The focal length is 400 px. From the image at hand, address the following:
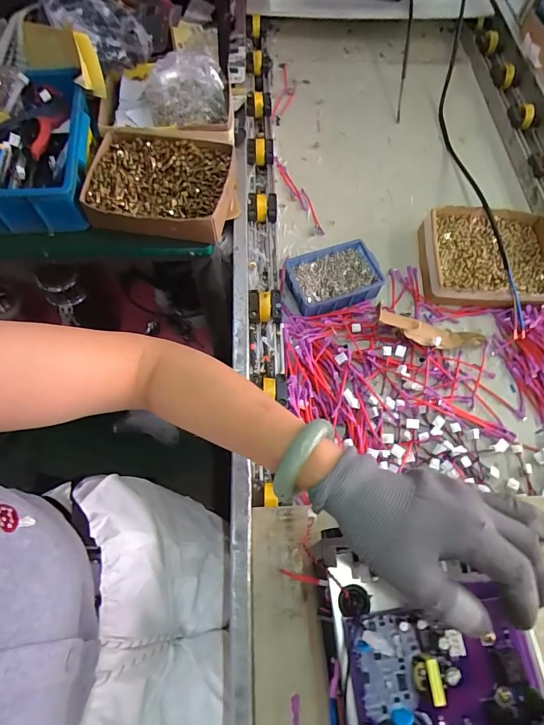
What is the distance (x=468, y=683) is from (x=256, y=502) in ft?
0.873

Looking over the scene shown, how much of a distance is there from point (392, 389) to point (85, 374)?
0.452 meters

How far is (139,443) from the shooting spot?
124.7 centimetres

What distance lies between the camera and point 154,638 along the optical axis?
447mm

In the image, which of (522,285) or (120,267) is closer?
(522,285)

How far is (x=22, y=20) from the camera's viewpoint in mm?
732

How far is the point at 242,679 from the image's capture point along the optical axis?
40.4 centimetres

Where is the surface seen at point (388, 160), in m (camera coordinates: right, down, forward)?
(0.254, -0.441, 0.878)

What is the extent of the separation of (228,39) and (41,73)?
0.431 meters

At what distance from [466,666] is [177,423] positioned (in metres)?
0.291

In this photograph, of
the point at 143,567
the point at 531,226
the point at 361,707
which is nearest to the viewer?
the point at 361,707

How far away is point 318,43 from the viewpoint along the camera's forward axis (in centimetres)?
111.4

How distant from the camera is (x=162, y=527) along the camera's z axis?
52.6cm

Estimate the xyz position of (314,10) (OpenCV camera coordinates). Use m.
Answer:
(0.111, -0.925, 1.060)

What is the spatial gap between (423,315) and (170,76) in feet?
1.968

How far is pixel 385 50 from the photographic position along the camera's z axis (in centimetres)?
108.5

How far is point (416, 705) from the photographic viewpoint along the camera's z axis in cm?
28.3

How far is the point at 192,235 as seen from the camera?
0.633m

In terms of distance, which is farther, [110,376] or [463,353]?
[463,353]

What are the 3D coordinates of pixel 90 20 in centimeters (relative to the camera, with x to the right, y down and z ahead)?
(-33.2, -62.9, 74.0)

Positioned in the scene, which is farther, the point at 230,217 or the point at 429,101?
the point at 429,101

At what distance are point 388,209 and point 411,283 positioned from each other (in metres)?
0.204

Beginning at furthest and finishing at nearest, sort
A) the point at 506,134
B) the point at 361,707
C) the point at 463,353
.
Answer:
the point at 506,134 → the point at 463,353 → the point at 361,707
